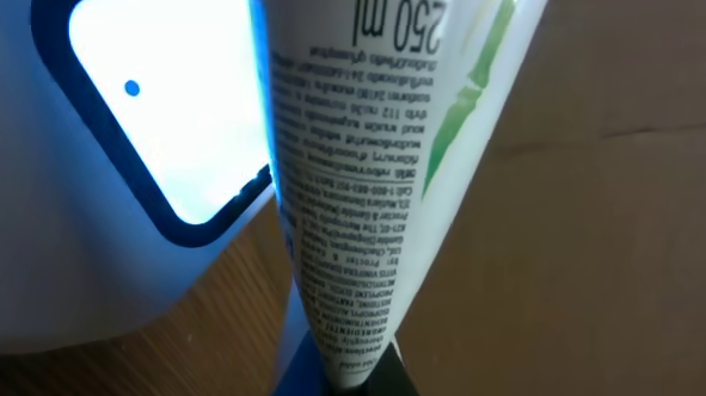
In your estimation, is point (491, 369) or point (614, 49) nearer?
point (614, 49)

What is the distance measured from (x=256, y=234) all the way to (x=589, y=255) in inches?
9.22

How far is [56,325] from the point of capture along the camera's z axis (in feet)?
0.420

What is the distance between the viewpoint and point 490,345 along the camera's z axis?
1.106 feet

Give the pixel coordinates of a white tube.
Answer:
(368, 167)

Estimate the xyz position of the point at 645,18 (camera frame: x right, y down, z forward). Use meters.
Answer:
(0.144, -0.089, 0.190)

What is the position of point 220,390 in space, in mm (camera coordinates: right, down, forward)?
(-73, 106, 211)

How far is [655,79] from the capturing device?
204mm

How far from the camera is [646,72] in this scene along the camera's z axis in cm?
20.3

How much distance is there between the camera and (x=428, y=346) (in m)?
0.349

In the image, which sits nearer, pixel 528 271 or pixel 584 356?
pixel 528 271

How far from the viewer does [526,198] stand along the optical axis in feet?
0.831

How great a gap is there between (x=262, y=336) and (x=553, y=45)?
0.247 m

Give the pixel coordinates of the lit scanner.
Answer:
[153, 118]

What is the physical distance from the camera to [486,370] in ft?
1.169

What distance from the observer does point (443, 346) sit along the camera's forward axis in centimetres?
34.6

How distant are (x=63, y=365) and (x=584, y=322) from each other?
33.8 cm

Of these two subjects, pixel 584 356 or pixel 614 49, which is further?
pixel 584 356

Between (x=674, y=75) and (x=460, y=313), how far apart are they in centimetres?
21.4
